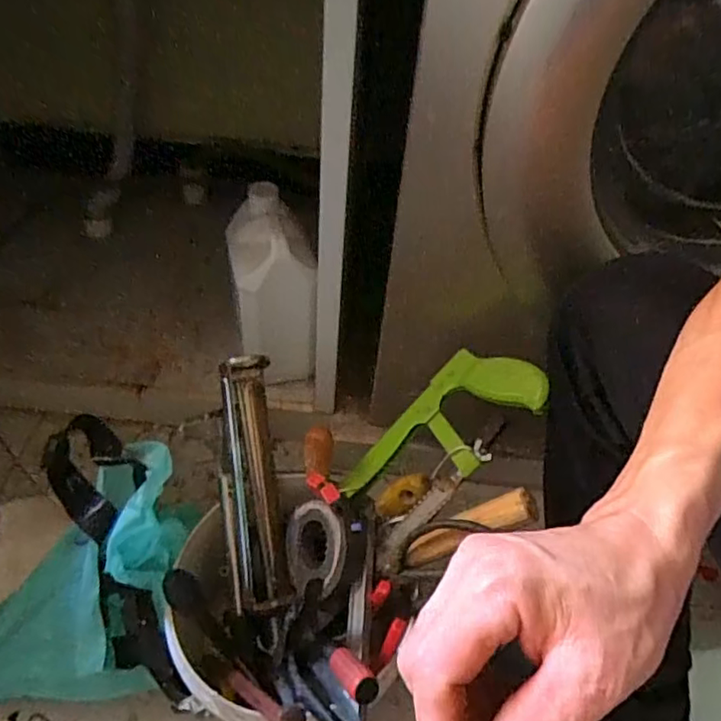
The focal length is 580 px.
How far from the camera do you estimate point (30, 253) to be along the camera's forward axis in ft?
2.367

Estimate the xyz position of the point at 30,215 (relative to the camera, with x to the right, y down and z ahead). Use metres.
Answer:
(-0.400, -0.176, 0.702)

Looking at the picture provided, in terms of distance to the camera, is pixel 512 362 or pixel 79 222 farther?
pixel 79 222

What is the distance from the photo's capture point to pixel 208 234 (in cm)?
72.7

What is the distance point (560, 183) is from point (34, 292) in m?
0.634

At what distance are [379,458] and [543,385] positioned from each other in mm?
173

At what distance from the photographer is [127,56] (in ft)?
1.833

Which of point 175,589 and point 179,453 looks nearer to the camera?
point 175,589

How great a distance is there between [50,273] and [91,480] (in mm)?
328

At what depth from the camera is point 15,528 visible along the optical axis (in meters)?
0.665

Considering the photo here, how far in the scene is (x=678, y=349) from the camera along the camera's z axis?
328 millimetres

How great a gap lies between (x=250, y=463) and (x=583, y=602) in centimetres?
42.2

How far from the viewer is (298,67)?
51.0 centimetres

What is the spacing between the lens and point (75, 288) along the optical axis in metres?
0.744

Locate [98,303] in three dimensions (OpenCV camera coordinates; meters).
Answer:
(-0.341, -0.074, 0.753)

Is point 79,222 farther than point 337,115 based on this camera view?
Yes

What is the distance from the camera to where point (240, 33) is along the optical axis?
1.596 feet

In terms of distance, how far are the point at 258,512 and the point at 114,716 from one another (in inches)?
9.90

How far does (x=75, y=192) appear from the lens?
69.9 cm

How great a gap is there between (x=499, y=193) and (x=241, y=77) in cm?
26.9

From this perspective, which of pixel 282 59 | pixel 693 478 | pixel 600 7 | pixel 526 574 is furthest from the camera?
pixel 282 59

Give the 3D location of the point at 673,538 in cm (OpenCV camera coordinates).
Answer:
(13.4, 7.6, 24.9)

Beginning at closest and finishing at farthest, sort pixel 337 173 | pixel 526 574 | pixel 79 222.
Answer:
pixel 526 574, pixel 337 173, pixel 79 222
